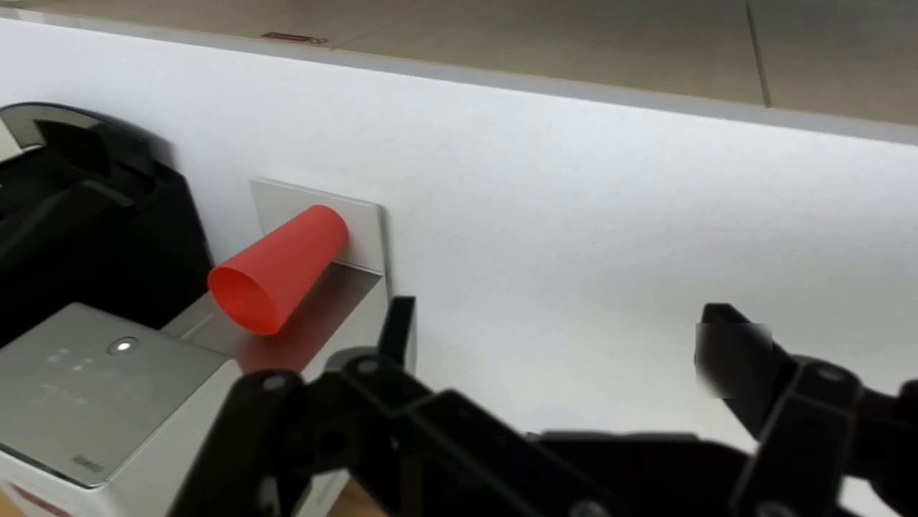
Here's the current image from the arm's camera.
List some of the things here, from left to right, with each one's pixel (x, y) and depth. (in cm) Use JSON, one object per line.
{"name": "white coffee machine", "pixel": [103, 414], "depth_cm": 37.8}
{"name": "red plastic cup", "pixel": [259, 287], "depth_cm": 53.8}

